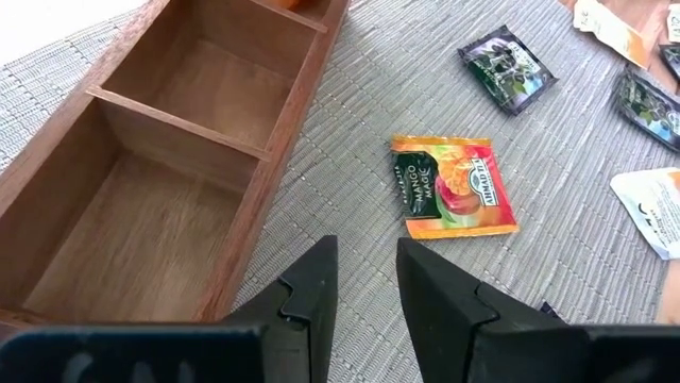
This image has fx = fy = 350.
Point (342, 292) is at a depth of 168 mm.
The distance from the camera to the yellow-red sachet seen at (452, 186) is 204 mm.
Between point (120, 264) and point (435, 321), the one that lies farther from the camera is point (120, 264).
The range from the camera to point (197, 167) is 156 mm.
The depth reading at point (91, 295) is 136 mm.
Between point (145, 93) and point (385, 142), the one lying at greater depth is point (385, 142).
